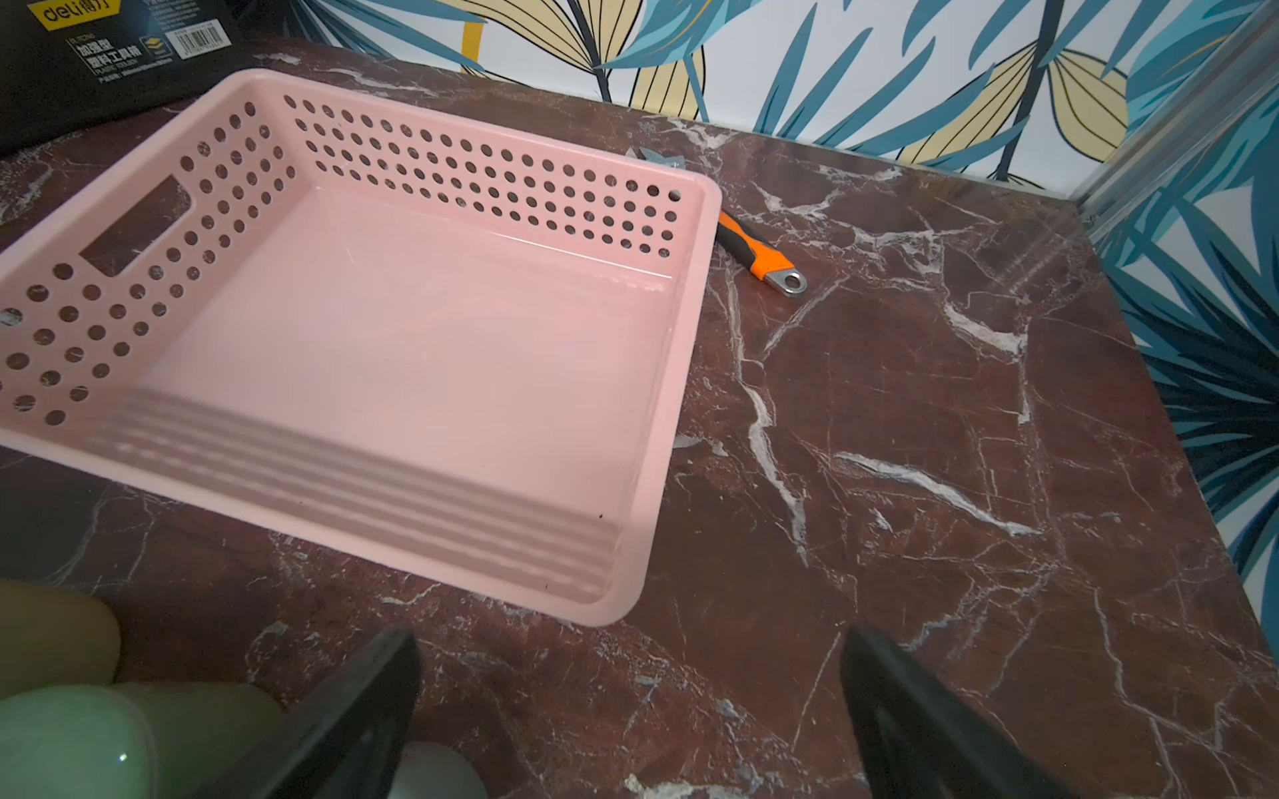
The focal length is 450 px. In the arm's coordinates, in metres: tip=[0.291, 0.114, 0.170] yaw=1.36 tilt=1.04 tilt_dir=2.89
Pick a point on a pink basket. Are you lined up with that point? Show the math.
Pink basket: at (384, 353)
Where the gripper would land if lowered straight down: (602, 683)
Offset right in the image ≈ -0.157 m
Offset up in the image ≈ 0.176 m
Image right, in the arm's axes = (cos(yaw), sin(yaw)) = (cos(1.36), sin(1.36)) = (0.209, 0.978)
Image up, in the arm's axes = (-sin(yaw), cos(yaw)) = (-0.978, 0.209)
Move = offset right · image right + offset up · image up = -0.157 · (0.209, 0.978) + 0.176 · (-0.978, 0.209) = (-0.205, -0.117) m
New position = tip + move = (0.291, 0.114) + (-0.205, -0.117) = (0.086, -0.003) m
Distance to move = √((-0.205)² + (-0.117)²) = 0.236 m
Lined up (within 0.02 m)? 0.236 ≥ 0.02, so no
